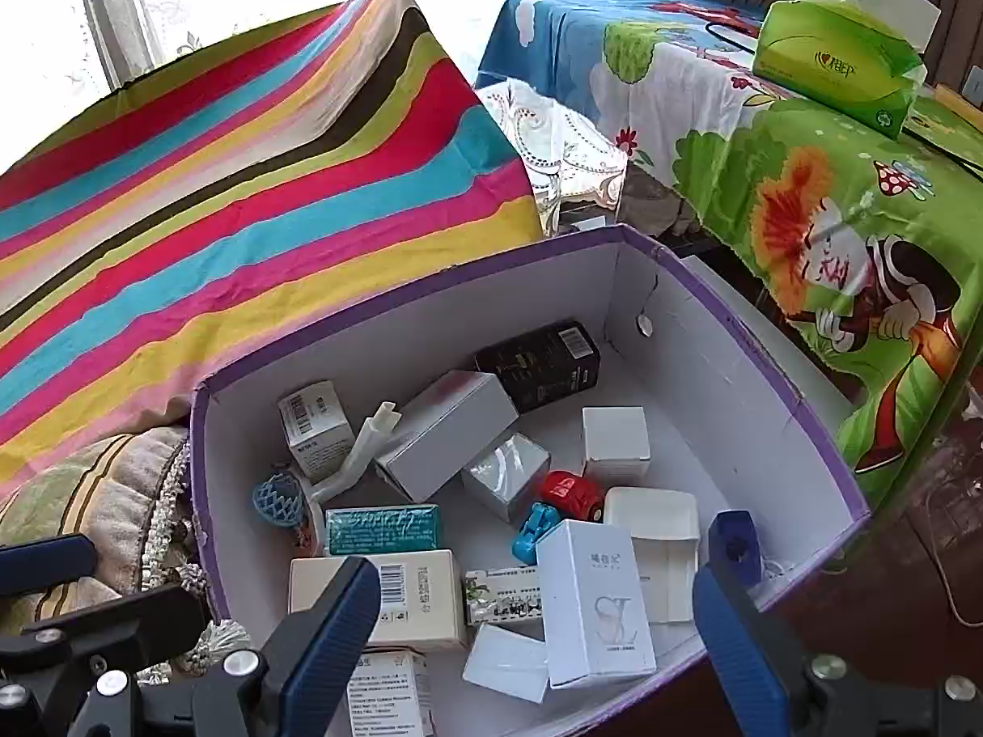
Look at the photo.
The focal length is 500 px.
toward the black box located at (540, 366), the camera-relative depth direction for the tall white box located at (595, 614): farther
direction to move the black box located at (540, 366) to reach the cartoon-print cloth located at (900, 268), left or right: right
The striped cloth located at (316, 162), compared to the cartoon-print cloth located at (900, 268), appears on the left side in the image.
